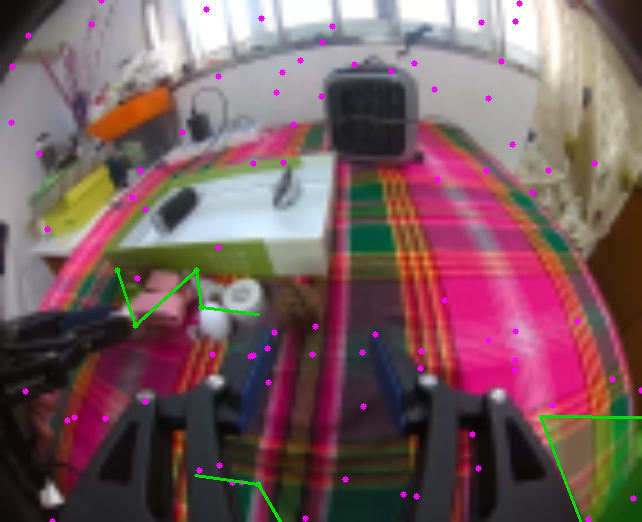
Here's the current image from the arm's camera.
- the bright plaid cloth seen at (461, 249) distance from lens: 17.6 centimeters
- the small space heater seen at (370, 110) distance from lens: 23.7 centimeters
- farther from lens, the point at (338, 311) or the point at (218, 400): the point at (338, 311)
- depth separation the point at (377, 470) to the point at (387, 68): 11.3 centimeters
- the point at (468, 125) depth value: 46.3 centimeters
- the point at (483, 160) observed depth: 30.1 centimeters
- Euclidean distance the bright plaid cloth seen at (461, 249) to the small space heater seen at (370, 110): 18.6 centimeters
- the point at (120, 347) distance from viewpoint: 14.8 centimeters
